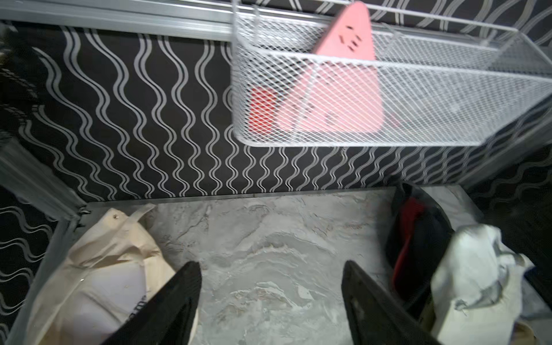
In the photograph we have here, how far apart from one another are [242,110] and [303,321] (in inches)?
15.54

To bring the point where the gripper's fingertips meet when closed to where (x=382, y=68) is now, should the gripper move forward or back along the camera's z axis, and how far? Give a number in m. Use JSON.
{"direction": "forward", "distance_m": 0.082}

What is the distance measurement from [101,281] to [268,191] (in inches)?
15.36

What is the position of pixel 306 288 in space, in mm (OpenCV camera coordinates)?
(73, 250, 411)

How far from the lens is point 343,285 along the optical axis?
9.9 cm

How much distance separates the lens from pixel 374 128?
23.2 centimetres

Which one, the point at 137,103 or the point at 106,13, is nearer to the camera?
the point at 106,13

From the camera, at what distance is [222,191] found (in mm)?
524

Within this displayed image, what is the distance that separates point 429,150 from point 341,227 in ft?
1.050

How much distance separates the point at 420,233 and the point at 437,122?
0.255 metres

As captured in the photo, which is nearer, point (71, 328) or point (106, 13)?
point (106, 13)

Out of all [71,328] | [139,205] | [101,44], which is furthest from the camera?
[139,205]

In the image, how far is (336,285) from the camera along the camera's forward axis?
42.4cm

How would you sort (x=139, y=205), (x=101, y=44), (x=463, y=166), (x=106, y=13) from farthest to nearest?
(x=463, y=166) → (x=139, y=205) → (x=101, y=44) → (x=106, y=13)

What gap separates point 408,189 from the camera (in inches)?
20.09

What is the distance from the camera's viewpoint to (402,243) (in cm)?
43.9

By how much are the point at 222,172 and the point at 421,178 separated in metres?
0.640

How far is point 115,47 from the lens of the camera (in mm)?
264

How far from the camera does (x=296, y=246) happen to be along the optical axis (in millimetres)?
461

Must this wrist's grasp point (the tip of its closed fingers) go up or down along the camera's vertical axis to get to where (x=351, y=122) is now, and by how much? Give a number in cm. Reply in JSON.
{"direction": "up", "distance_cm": 9.4}

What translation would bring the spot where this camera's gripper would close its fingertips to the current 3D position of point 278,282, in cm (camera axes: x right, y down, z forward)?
(1.4, 18.6, 31.5)

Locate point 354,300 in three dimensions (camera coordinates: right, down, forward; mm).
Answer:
(37, 57, 85)

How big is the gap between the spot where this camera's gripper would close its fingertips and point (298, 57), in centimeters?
15.1

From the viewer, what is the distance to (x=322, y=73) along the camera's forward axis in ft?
0.558

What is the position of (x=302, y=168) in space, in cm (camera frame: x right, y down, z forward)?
(8.0, 1.3, 50.6)

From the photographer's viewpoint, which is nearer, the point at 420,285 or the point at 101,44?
the point at 101,44

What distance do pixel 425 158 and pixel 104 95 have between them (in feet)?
2.497
